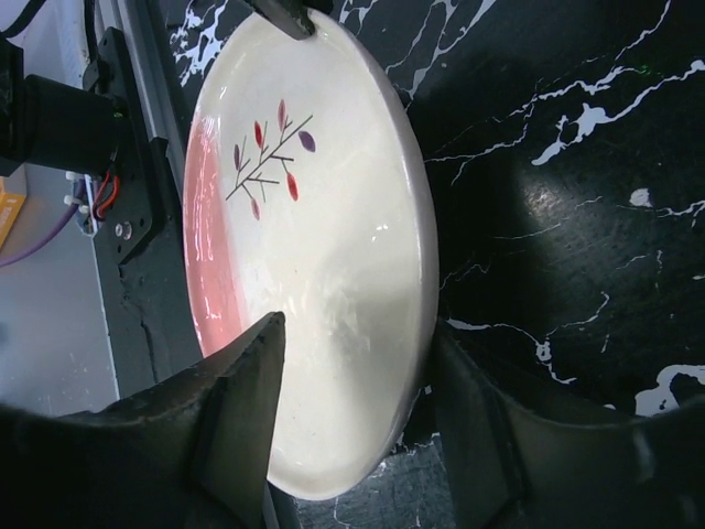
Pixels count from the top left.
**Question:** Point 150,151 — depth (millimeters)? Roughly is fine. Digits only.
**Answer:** 321

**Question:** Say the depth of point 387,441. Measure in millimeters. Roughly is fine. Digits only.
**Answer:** 136

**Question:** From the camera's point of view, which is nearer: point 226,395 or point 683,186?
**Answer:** point 226,395

